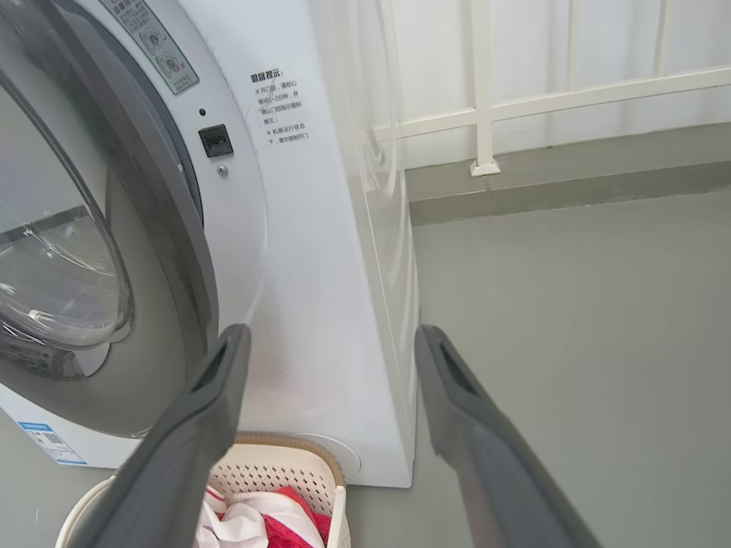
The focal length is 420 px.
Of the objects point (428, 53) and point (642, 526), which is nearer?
point (642, 526)

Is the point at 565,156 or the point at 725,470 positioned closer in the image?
the point at 725,470

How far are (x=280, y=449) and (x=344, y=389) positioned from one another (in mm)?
123

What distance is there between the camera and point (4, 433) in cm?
75.9

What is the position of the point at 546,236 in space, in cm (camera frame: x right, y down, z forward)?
(40.2, -8.6, 97.0)

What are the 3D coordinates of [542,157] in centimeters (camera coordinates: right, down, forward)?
(48.4, -32.2, 118.3)

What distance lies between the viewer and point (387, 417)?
457 millimetres

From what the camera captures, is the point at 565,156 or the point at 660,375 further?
the point at 565,156

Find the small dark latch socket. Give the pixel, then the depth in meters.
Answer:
(216,139), 0.315 meters

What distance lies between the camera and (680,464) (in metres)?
0.511

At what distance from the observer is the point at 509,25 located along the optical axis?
1.037m

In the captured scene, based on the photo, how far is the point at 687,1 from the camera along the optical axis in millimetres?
973

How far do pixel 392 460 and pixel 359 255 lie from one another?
0.291m

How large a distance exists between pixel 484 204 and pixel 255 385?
818mm

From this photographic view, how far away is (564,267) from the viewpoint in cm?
86.5

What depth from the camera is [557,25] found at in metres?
1.025

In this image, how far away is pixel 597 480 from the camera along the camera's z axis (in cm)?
51.5

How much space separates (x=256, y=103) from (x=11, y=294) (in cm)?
39.2
